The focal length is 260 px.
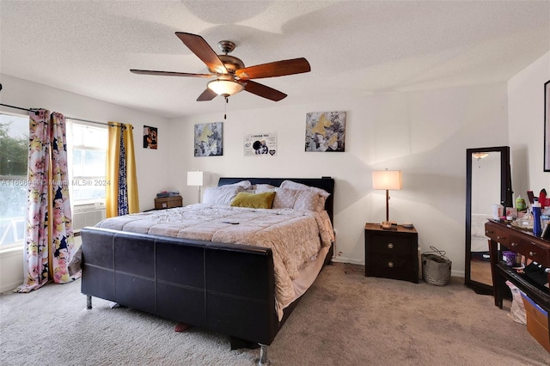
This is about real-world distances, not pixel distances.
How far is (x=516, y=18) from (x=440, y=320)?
2.39m

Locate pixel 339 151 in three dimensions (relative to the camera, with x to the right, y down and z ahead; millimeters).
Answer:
(949, -459, 3740)

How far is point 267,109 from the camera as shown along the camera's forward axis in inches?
165

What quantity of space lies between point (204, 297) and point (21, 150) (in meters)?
2.95

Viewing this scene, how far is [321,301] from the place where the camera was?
8.25 feet

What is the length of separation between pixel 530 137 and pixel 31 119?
531 cm

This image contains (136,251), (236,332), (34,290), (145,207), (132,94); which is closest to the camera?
(236,332)

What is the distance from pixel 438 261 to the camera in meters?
2.95

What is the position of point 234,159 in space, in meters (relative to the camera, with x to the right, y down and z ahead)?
(-0.71, -0.41, 4.48)

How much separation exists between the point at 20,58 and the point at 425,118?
4514 millimetres

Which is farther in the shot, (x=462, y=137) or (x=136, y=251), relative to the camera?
(x=462, y=137)

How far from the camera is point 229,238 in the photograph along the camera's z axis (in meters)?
1.88

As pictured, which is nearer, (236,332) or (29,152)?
(236,332)

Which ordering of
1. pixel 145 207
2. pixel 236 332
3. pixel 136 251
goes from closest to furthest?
pixel 236 332
pixel 136 251
pixel 145 207

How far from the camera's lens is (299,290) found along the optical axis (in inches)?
86.1

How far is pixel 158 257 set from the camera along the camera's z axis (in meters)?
2.02

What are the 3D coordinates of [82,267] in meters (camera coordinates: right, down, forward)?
(-1.82, 0.80, 2.41)

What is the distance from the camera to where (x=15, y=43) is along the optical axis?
218 cm

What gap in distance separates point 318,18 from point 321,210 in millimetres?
2238

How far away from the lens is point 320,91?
337 cm

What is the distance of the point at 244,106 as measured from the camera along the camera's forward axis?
4.13 metres

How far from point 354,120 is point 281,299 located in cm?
279
